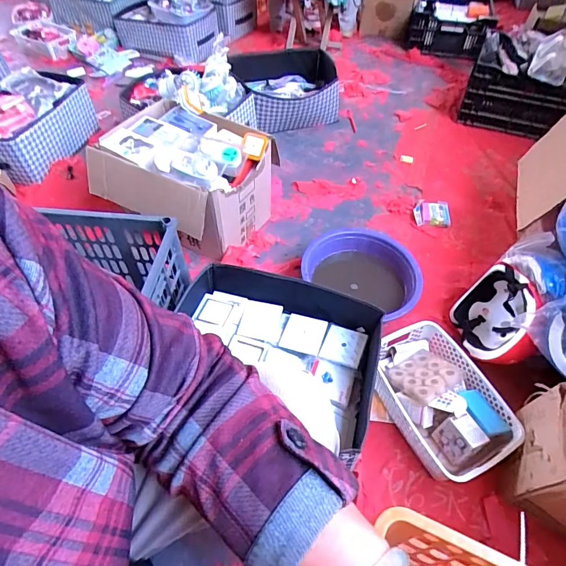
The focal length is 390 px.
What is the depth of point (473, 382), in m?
0.76
